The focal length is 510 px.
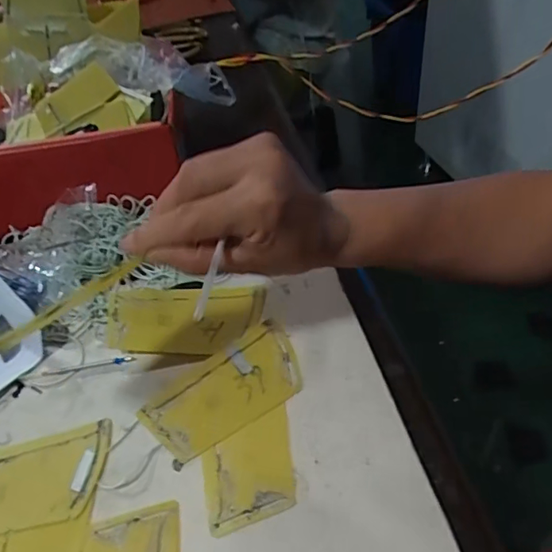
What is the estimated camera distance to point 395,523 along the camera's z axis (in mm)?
303

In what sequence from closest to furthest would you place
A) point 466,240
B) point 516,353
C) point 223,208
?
point 223,208
point 466,240
point 516,353

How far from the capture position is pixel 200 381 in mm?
380

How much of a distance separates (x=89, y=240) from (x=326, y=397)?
0.257m

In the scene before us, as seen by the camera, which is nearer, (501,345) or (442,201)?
(442,201)

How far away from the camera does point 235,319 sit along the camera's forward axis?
41.4 cm

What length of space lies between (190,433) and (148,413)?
0.119 ft

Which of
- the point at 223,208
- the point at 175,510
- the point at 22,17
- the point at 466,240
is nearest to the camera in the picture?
the point at 223,208

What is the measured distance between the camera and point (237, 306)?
42.4cm

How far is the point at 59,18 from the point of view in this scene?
575 millimetres

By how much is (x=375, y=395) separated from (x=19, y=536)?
0.246m

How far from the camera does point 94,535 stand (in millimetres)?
313

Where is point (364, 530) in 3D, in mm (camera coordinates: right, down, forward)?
(53, 151, 303)

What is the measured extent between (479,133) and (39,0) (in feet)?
3.218

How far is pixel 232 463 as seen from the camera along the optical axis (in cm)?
33.7

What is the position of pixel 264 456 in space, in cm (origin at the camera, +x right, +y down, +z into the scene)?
(-0.8, 12.0, 33.9)

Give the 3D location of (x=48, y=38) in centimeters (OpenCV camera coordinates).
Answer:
(-25.6, -26.8, 57.9)

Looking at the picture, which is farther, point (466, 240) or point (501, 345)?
point (501, 345)

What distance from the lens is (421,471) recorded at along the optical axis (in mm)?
322

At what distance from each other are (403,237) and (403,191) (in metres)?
0.033

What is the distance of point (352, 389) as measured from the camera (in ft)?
1.198

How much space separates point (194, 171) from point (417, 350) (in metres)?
1.027

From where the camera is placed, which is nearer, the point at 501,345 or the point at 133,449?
the point at 133,449
